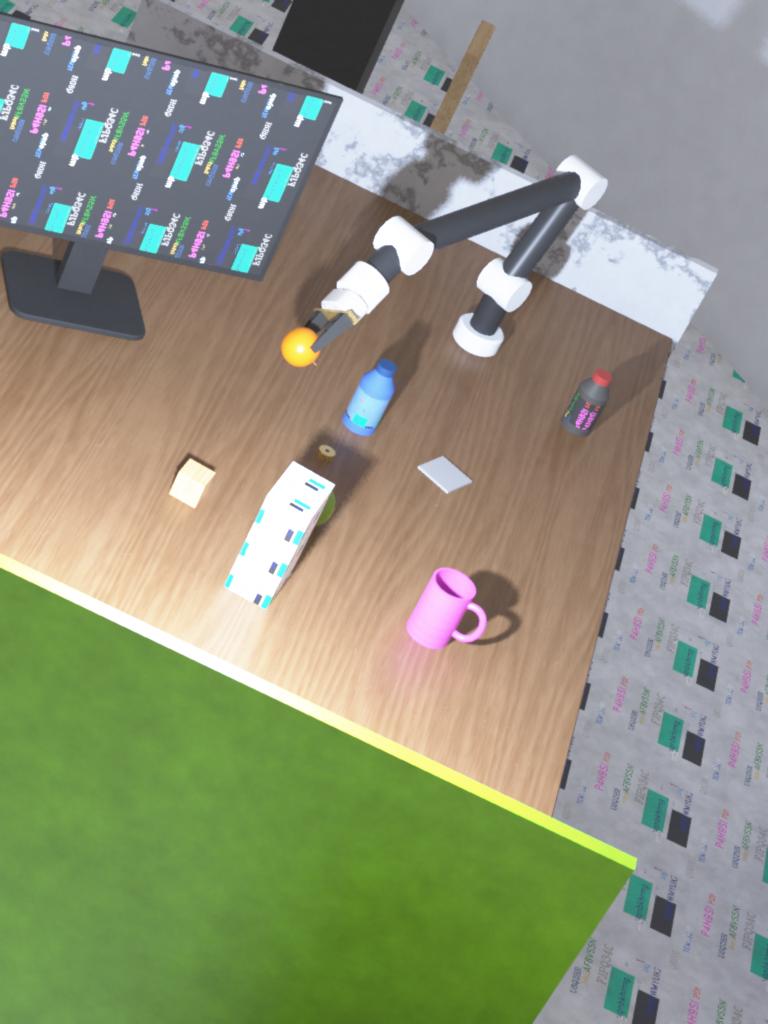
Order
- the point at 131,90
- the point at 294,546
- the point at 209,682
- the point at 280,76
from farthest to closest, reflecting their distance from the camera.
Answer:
the point at 280,76 → the point at 131,90 → the point at 294,546 → the point at 209,682

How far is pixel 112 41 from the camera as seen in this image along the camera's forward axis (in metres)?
3.609

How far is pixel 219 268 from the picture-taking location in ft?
12.849

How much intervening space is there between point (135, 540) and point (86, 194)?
0.595 m

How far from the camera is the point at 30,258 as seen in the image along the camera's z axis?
12.855 ft

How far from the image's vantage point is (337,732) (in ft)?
9.040

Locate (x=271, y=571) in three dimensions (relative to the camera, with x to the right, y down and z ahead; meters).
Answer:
(-0.156, 0.082, 3.459)

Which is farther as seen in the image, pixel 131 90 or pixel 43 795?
pixel 131 90

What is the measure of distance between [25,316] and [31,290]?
70mm

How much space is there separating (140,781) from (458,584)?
0.848 m

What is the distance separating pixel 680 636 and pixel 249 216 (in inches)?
77.59

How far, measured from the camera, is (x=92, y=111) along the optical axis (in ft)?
12.065

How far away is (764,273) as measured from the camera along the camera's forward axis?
640.9 cm

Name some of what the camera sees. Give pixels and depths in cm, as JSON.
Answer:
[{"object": "bottle", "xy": [370, 399], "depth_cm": 388.5}, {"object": "gear", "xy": [325, 454], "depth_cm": 382.1}]

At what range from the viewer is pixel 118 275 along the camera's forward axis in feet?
13.060

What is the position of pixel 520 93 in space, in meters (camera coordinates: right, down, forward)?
(0.386, -1.182, 7.067)

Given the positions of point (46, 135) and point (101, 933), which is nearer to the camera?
point (101, 933)

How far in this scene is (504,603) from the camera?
146.87 inches
